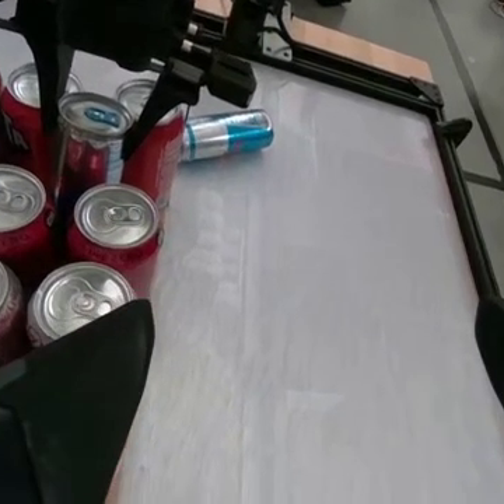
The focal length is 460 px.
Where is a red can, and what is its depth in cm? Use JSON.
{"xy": [0, 214], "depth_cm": 27.8}
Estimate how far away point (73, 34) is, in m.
0.268
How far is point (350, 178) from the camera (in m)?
0.663
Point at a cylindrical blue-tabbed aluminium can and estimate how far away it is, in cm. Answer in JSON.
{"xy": [221, 133], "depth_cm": 56.0}
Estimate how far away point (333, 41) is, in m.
0.875
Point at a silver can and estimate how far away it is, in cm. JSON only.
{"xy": [84, 289], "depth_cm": 26.7}
